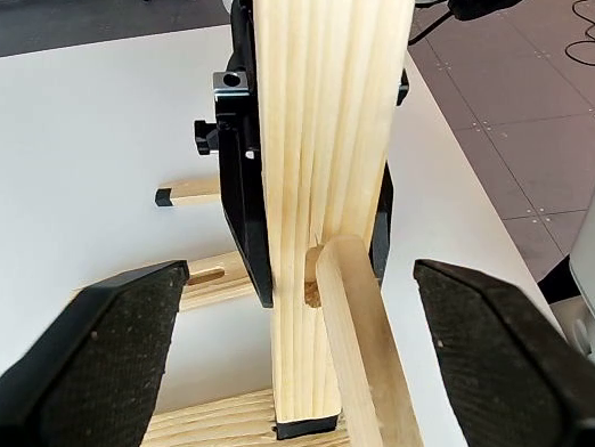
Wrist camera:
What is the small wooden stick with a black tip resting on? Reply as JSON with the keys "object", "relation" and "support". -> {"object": "small wooden stick with a black tip", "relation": "on", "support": "white table"}
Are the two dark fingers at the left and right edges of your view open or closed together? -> They are open, with a wide gap between them.
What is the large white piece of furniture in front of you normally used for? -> It is a table, used for putting things on and working at.
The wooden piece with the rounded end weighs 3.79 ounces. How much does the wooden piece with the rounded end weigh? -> 3.79 ounces
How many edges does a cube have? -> 12 edges
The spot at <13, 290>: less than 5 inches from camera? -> No.
